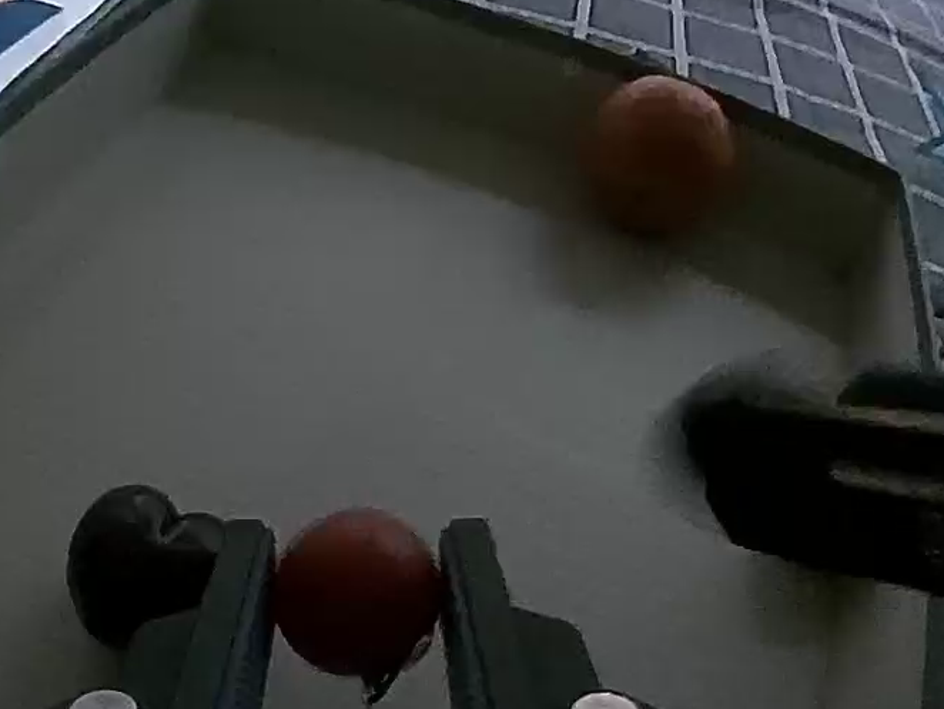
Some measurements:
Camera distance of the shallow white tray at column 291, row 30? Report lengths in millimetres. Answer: roughly 245 mm
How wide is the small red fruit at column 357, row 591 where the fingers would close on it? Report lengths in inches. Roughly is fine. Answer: roughly 1 in
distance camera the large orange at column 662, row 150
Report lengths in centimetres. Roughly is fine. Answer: roughly 20 cm
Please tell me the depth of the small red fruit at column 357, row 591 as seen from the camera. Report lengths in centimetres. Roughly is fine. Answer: roughly 11 cm
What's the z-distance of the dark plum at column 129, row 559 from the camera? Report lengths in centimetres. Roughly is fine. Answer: roughly 13 cm
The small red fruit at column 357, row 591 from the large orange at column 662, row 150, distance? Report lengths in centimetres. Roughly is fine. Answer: roughly 14 cm
